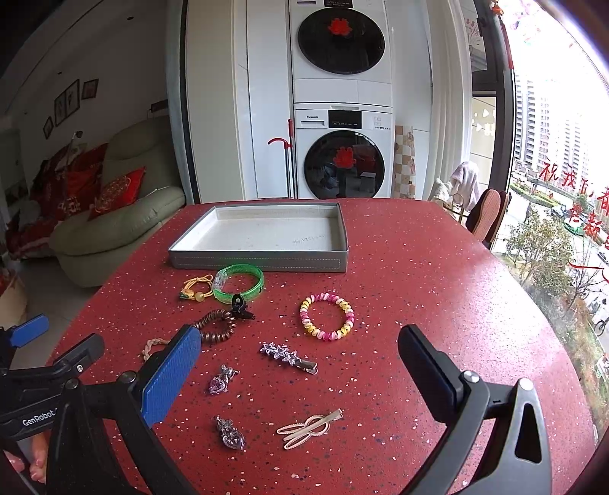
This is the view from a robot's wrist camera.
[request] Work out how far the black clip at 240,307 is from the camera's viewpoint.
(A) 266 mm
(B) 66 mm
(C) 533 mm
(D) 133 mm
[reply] (A)
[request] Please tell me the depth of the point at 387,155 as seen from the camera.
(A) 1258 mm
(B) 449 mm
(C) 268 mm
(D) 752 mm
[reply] (A)
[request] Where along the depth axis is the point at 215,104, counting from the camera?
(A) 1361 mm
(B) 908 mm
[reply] (B)
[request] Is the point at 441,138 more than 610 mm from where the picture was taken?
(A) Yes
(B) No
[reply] (A)
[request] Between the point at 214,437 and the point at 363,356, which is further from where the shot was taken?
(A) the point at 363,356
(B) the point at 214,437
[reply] (A)
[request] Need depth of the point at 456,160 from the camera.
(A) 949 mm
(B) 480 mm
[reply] (A)
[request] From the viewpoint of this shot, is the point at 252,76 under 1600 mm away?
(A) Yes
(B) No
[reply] (A)
